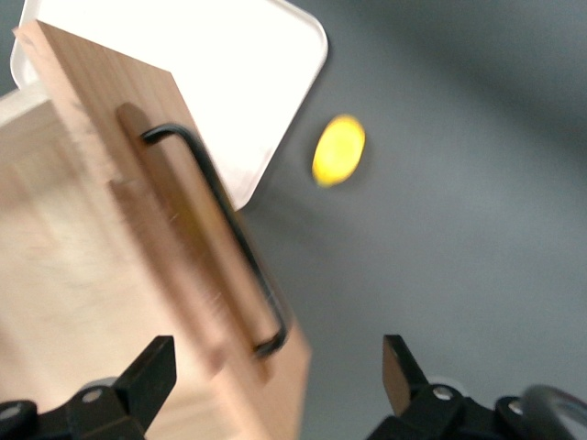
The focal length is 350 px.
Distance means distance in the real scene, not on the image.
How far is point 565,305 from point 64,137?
0.597 m

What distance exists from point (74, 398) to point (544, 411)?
0.403ft

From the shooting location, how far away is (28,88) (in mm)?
178

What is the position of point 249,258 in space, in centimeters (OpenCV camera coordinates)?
(-2.9, 2.3, 21.2)

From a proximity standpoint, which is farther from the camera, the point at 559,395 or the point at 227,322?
the point at 227,322

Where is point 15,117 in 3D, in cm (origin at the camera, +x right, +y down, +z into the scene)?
(-15.2, -5.5, 18.8)

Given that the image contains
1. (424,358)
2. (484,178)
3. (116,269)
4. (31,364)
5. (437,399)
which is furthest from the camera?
(424,358)

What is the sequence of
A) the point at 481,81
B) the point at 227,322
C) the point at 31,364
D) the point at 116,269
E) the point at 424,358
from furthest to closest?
1. the point at 424,358
2. the point at 481,81
3. the point at 31,364
4. the point at 116,269
5. the point at 227,322

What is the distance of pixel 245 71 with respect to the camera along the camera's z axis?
0.451 meters

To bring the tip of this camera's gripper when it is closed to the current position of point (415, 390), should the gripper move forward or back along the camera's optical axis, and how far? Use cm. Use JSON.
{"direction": "back", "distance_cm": 5.3}

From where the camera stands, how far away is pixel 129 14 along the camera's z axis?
452mm

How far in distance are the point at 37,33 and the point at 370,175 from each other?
14.98 inches

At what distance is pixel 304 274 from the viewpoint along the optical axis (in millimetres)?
516

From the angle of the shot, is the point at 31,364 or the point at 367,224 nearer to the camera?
the point at 31,364

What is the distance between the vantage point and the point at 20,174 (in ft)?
0.876

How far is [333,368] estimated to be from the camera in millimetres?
551

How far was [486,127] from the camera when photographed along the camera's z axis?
430 mm

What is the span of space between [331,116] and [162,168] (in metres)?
0.301

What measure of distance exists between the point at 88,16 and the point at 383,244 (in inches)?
19.51

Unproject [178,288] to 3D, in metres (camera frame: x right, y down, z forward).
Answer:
(-0.060, 0.034, 0.176)

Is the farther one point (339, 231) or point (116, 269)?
point (339, 231)

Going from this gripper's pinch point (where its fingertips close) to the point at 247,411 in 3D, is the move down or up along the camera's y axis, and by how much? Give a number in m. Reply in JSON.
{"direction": "down", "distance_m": 0.048}

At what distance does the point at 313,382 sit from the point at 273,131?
0.393m

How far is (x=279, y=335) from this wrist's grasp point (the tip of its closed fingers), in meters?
0.067

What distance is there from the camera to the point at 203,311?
18.5 cm

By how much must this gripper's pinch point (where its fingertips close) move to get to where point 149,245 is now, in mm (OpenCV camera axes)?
(-60, -42, 12)

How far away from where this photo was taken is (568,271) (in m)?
0.462
